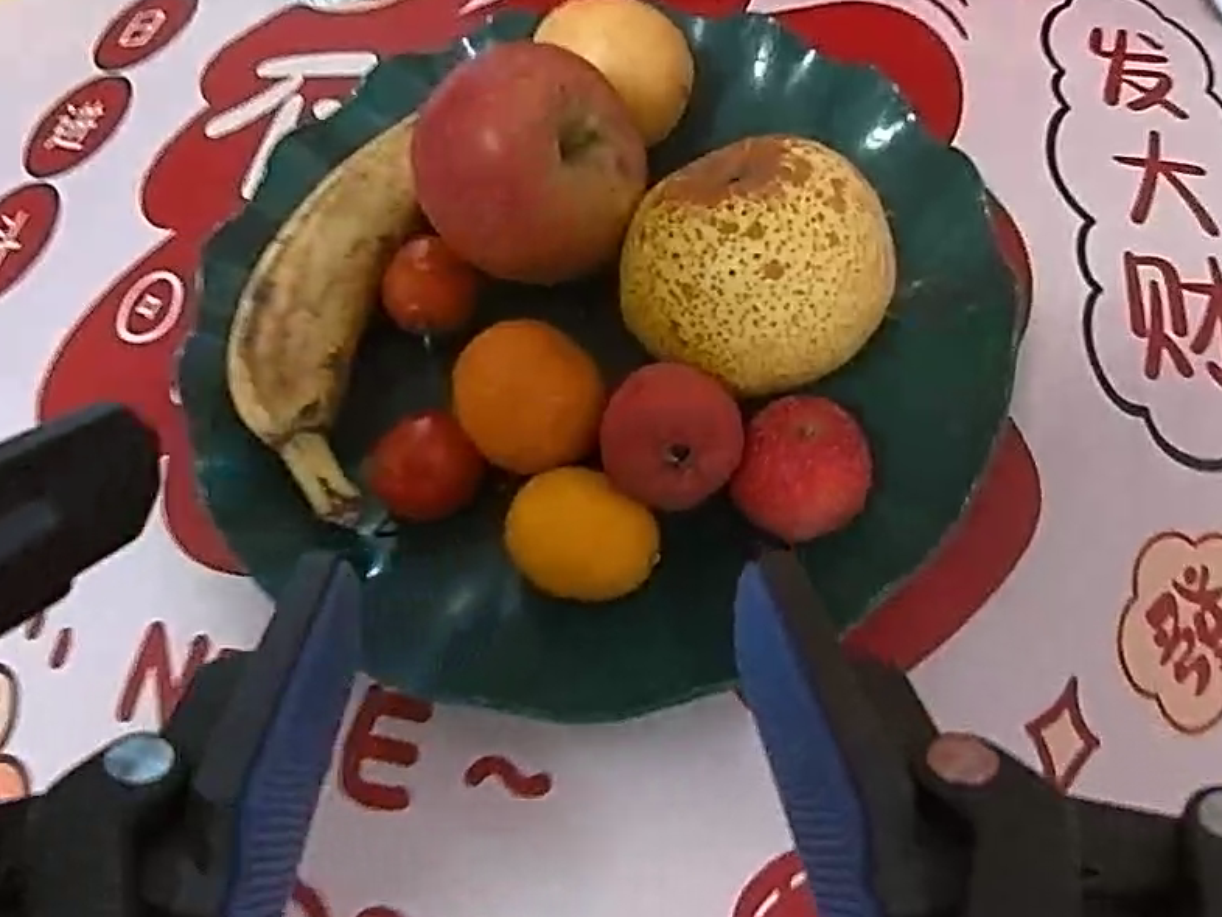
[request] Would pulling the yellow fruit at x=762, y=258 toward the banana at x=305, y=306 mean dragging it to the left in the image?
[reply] yes
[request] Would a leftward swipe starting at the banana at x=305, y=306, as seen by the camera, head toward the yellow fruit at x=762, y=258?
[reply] no
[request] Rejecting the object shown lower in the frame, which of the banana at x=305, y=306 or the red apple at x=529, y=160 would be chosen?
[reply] the red apple
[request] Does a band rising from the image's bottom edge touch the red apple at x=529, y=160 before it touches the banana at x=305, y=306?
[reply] no
